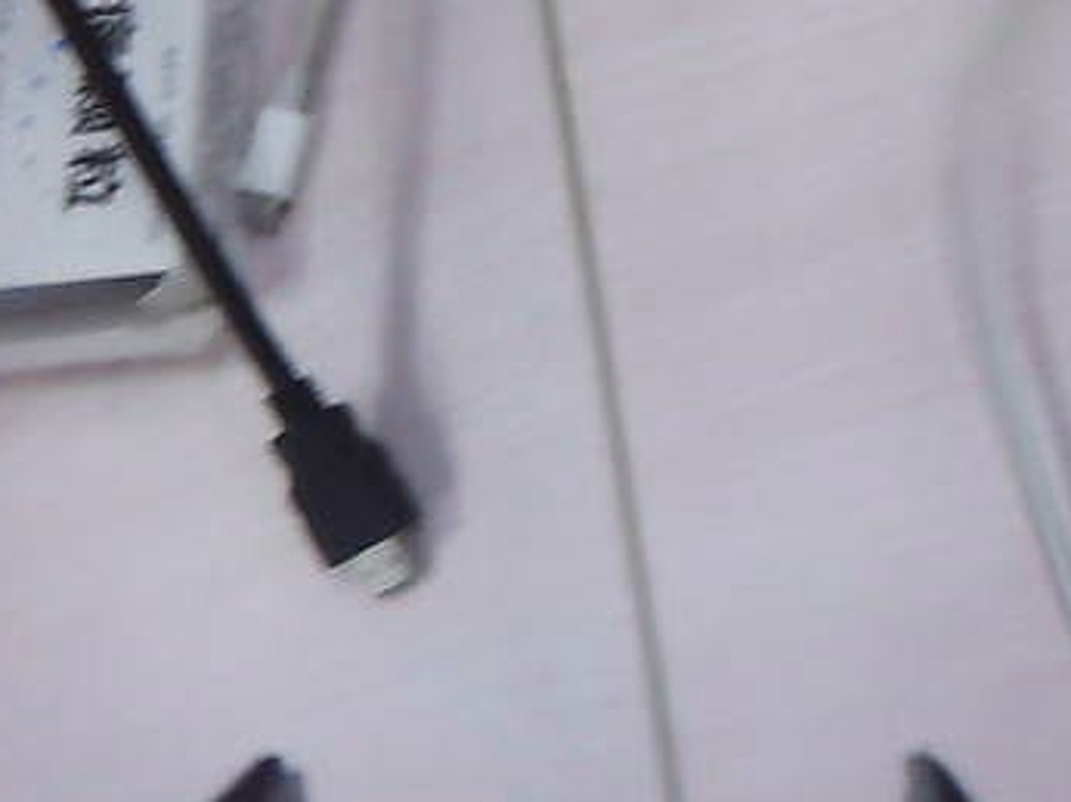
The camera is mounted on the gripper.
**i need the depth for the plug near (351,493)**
approximately 11.1 in

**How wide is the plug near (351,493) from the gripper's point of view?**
approximately 0.8 in

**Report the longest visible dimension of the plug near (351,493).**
approximately 1.8 in

